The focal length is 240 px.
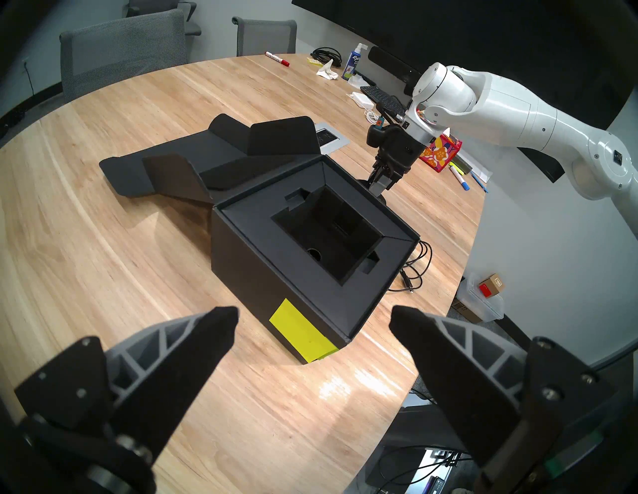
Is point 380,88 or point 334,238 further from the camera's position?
point 380,88

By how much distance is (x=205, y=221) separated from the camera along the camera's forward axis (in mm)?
428

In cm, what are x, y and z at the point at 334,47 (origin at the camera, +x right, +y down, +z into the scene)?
(10.1, -115.6, 128.1)

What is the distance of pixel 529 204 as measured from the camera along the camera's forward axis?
116.1 cm

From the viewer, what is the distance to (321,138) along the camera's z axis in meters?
0.731

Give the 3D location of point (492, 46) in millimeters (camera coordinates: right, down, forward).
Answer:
(748, -846, 803)

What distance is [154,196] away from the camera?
0.416 metres

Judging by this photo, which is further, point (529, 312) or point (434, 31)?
point (529, 312)

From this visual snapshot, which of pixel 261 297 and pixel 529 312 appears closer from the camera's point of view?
pixel 261 297

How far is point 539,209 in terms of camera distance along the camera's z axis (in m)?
1.141

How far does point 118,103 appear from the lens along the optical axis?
1.689 ft

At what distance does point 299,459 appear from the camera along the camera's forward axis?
28.1 cm

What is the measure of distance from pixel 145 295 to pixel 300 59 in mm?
1291

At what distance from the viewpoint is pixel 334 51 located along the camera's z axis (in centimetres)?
125.8

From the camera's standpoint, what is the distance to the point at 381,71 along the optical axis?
4.080 feet

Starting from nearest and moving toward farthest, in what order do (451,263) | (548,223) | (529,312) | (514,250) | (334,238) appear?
(334,238)
(451,263)
(548,223)
(514,250)
(529,312)

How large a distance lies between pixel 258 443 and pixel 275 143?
48.2 cm

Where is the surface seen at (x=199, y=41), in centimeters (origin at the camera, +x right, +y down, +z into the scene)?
(-100.7, -173.9, 174.0)

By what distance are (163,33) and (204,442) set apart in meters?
1.084

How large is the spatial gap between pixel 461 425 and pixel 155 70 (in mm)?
1079

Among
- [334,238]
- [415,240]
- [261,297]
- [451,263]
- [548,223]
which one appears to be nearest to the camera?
[261,297]

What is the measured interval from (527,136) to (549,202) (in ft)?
3.825

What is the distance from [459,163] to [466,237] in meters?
0.496
